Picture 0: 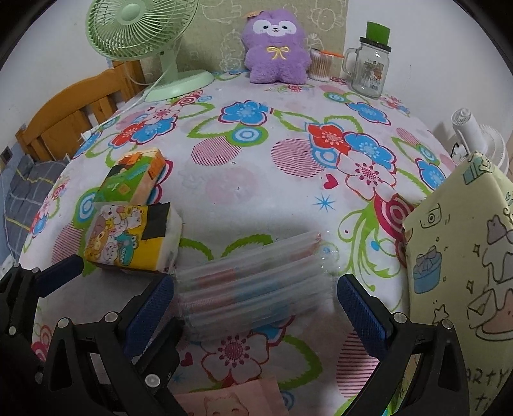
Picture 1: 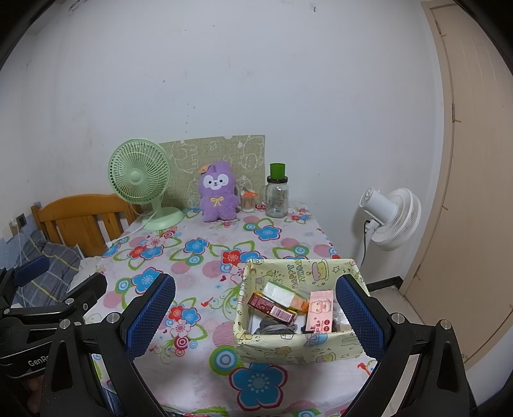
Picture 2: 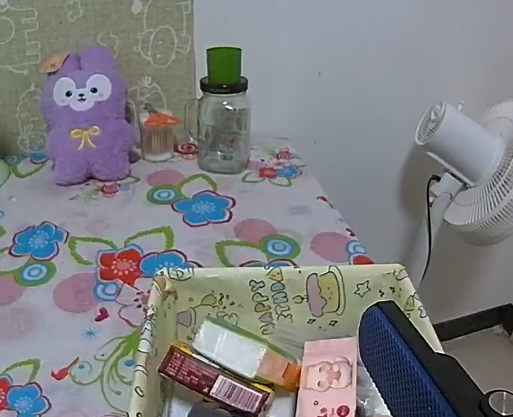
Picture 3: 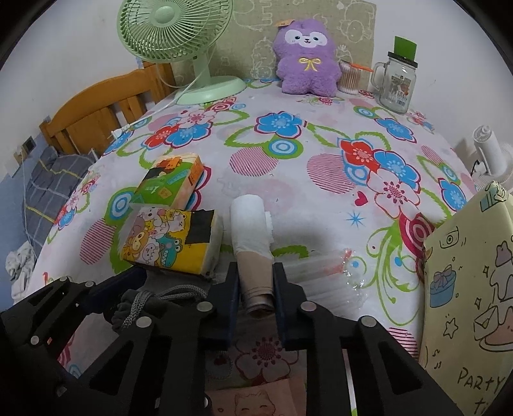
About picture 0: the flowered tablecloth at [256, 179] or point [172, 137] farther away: point [172, 137]
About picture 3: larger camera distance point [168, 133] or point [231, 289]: point [168, 133]
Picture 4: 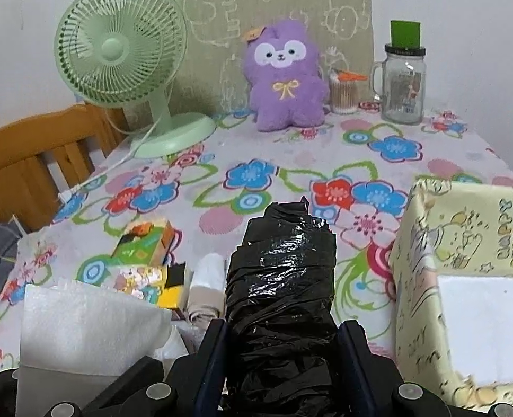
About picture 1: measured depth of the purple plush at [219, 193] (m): 0.67
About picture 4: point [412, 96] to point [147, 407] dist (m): 0.56
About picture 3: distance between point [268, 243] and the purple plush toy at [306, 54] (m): 0.38
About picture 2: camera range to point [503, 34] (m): 0.85
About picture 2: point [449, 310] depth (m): 1.25
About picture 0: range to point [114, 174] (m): 0.15
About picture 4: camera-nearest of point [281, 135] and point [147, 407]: point [147, 407]
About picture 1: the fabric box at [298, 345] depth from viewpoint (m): 0.20
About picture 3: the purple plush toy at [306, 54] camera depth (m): 0.28
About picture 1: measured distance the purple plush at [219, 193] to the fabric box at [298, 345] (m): 0.56
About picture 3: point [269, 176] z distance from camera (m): 0.19
